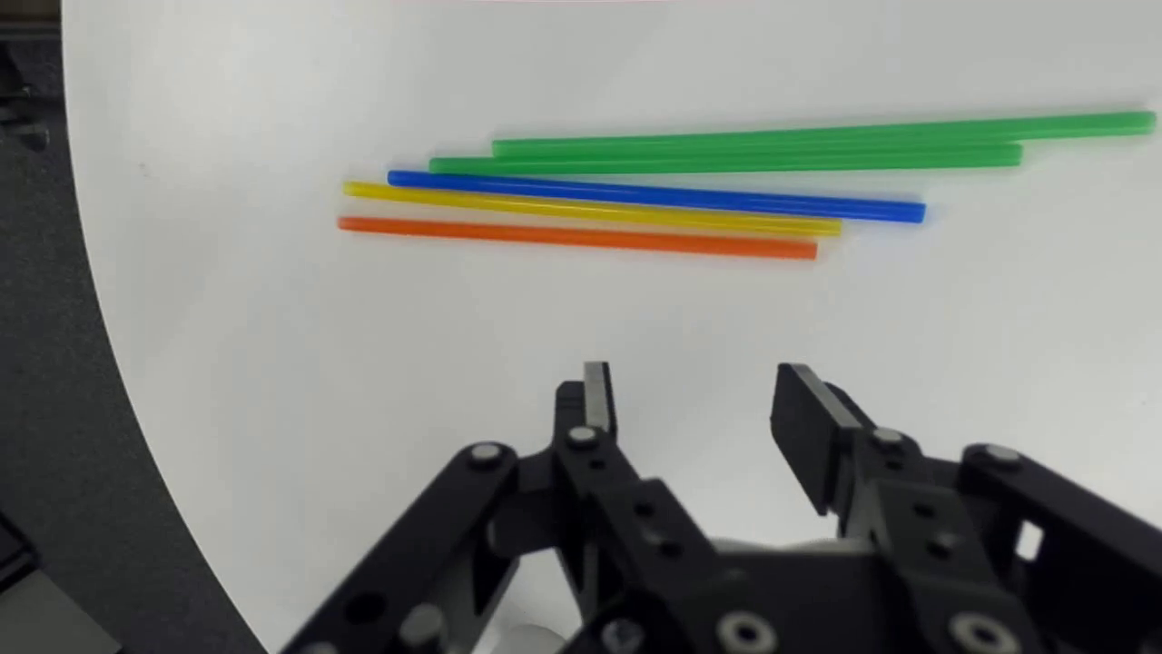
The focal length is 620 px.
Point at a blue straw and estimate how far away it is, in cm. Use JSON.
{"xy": [723, 201], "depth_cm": 27.1}
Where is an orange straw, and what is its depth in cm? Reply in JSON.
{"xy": [773, 248], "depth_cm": 27.5}
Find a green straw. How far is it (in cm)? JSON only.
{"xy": [1002, 153], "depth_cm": 23.1}
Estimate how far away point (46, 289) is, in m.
1.744
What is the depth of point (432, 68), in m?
0.295
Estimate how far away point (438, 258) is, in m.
0.338
